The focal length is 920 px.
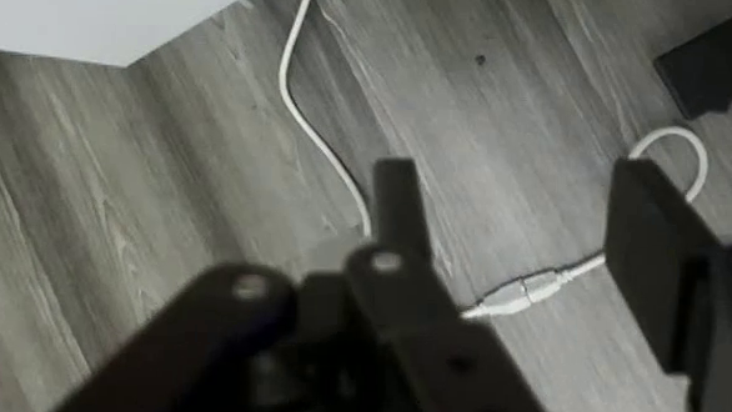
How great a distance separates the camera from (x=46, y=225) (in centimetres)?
114.7

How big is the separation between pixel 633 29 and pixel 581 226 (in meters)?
0.216

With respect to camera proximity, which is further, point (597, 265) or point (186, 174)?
point (186, 174)

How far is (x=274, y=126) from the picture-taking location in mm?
1064

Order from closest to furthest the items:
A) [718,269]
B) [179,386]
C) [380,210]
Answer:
1. [179,386]
2. [718,269]
3. [380,210]

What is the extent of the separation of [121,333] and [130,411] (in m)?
1.081

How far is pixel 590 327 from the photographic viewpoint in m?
0.997

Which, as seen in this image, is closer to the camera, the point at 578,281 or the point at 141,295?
the point at 578,281

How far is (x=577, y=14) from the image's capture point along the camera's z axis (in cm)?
97.2

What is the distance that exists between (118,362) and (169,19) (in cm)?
28.5

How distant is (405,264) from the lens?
12.7 centimetres

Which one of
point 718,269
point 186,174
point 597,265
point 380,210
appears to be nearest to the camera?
point 718,269

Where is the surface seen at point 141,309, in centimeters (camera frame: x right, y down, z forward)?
(-27.3, 12.4, 112.5)

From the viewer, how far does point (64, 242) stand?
1143mm

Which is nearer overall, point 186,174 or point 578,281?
point 578,281

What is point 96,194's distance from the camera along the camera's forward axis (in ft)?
3.696

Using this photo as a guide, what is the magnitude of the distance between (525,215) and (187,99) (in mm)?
419

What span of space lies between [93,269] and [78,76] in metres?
0.239

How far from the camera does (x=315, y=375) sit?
121 mm

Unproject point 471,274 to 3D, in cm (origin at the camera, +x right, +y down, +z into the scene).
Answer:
(11.5, 7.3, 102.3)

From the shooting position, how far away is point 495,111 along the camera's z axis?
3.278ft

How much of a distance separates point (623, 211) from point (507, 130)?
2.778 ft

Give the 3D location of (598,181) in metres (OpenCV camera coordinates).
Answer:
(0.247, -0.027, 0.982)
